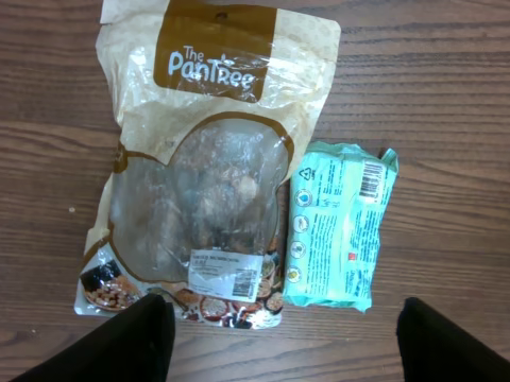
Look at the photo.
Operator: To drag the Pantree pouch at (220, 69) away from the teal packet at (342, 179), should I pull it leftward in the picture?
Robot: Yes.
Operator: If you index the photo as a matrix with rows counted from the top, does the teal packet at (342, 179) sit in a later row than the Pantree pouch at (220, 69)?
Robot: Yes.
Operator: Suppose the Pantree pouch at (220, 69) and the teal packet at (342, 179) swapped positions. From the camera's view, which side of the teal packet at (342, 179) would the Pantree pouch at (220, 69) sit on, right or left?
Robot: Right.
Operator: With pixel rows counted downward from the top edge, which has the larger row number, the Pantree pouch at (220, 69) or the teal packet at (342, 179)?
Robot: The teal packet.
